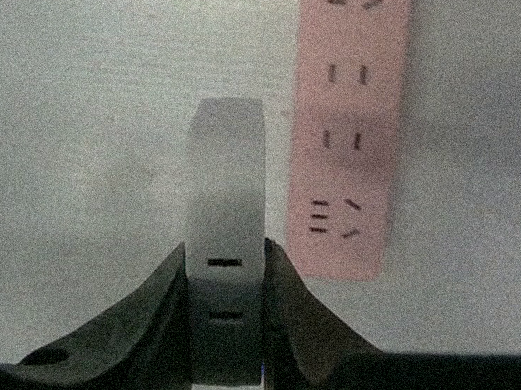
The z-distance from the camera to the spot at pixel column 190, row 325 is 0.091 m.
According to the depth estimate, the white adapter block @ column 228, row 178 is 0.115 m from the camera.
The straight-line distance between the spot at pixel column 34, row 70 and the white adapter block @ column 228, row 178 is 0.208 m.
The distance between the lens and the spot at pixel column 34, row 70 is 0.280 m.
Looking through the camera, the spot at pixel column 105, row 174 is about 0.290 m away.
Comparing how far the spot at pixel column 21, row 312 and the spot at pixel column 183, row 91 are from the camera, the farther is the spot at pixel column 21, row 312.
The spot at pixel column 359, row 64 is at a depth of 0.230 m.
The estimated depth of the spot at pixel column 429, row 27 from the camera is 0.248 m.
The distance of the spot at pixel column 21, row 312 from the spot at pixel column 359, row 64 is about 0.237 m.
